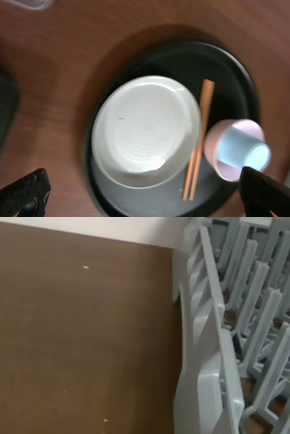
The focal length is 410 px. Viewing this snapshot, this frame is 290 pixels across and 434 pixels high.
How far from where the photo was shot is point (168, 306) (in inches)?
19.00

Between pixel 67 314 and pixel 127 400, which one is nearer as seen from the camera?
pixel 127 400

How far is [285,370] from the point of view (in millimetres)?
385

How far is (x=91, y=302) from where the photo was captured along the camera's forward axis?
45.8 cm

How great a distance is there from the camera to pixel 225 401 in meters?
0.226

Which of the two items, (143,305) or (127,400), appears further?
(143,305)

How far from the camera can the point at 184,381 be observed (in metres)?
0.327

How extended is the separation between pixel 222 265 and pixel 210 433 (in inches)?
13.71

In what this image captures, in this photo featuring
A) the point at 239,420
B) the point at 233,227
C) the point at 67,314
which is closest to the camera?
the point at 239,420

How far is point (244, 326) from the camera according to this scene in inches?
16.92

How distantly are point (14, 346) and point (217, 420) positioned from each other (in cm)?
21.9

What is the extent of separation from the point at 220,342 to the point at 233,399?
0.160ft

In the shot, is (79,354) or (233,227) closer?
(79,354)

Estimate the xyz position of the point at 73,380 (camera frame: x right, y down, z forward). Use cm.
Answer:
(-6.2, 4.7, 35.5)

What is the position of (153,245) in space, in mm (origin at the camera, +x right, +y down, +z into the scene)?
(13, -123, 616)

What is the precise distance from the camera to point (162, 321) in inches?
17.83

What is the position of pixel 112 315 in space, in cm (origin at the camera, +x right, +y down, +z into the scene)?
(-3.6, -1.1, 44.6)

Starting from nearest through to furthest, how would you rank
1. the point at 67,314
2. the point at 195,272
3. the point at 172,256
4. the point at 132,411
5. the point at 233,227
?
the point at 132,411 → the point at 195,272 → the point at 67,314 → the point at 233,227 → the point at 172,256

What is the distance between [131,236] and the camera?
0.608 meters

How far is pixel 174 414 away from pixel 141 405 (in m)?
0.029

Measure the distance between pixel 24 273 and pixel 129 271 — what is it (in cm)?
13.8

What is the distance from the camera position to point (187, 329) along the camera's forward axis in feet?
1.174

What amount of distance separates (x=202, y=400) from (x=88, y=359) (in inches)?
5.68
